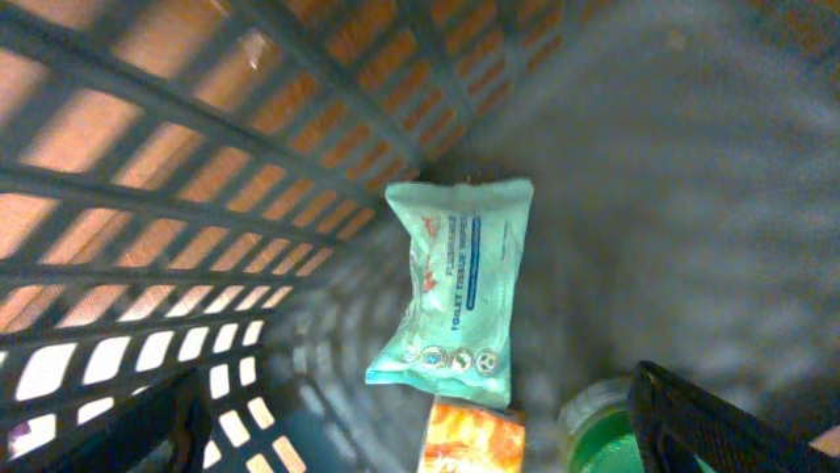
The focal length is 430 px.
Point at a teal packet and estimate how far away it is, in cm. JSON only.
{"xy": [444, 355], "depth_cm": 22.1}
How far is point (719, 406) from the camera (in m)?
0.073
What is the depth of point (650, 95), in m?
0.239
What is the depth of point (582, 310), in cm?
24.5
